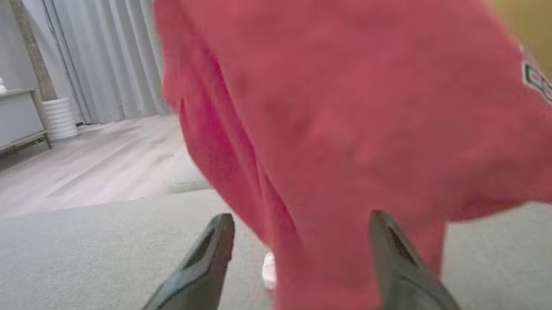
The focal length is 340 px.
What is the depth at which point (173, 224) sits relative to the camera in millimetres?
401

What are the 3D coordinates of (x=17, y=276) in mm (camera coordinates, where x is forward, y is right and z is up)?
(343, -267, -125)

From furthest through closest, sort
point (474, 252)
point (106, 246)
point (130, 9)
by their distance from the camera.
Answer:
point (130, 9)
point (106, 246)
point (474, 252)

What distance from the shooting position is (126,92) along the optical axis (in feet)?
12.691

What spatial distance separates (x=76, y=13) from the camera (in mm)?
3672

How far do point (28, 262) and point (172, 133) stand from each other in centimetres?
253.5

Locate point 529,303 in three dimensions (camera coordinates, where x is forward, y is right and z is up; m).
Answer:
(0.221, 0.187, -0.109)

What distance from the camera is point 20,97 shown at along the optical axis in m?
2.674

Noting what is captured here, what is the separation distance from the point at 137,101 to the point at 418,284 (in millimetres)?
4169

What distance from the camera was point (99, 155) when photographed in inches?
98.35

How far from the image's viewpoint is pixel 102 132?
10.993 feet

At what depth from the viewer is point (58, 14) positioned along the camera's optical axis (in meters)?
3.671

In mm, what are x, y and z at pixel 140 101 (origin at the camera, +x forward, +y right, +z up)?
(3896, -1490, 582)

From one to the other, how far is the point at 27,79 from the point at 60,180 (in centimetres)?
182.0

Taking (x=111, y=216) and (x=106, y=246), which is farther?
(x=111, y=216)

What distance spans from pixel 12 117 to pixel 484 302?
10.327 feet

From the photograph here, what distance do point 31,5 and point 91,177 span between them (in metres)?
2.528

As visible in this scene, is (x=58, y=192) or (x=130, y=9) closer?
(x=58, y=192)

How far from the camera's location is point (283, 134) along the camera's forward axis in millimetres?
153

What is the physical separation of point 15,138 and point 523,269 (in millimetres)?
3134

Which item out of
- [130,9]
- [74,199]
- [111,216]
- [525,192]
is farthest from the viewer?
[130,9]

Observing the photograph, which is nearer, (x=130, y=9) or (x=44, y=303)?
(x=44, y=303)

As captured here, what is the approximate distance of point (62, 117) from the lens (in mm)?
3182
